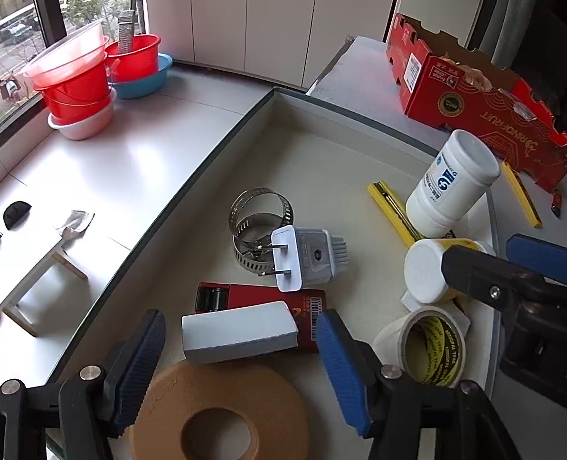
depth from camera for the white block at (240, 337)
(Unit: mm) Close to 118 mm.
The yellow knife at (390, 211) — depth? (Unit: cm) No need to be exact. The depth is 20 cm.
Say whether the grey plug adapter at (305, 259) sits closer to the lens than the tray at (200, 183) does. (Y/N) Y
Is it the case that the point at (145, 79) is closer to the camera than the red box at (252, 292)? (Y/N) N
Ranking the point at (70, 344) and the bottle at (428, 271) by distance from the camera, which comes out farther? That would be the bottle at (428, 271).
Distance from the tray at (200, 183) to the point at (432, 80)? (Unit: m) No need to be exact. Roughly 0.28 m in a straight line.
